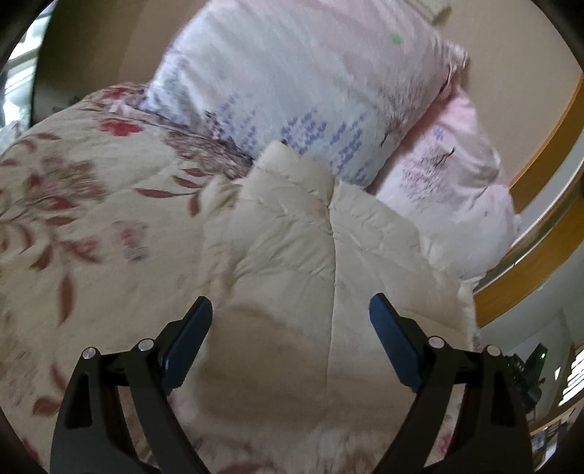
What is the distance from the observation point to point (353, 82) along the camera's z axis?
240mm

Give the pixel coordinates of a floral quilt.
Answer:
(84, 204)

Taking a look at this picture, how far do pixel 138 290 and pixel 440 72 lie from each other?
0.484 m

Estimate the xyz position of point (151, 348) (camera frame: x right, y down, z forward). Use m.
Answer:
(-0.052, 0.042, 0.064)

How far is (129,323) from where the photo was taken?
11.5cm

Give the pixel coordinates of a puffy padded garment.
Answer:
[292, 233]

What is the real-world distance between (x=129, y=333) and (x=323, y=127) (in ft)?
1.007

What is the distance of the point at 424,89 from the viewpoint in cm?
24.8

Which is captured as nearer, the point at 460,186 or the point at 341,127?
the point at 341,127

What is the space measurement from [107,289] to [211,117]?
24.8 cm

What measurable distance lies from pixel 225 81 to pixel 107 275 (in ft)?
0.845

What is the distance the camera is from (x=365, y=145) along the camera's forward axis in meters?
0.292

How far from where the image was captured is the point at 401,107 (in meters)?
0.265

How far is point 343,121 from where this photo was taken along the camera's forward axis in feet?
0.887

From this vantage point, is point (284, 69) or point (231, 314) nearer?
point (231, 314)

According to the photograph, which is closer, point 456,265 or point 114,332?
point 114,332

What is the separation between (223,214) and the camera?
0.184 m

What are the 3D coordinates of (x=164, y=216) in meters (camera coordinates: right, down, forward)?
(-0.117, -0.018, 0.184)

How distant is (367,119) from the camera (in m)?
0.270
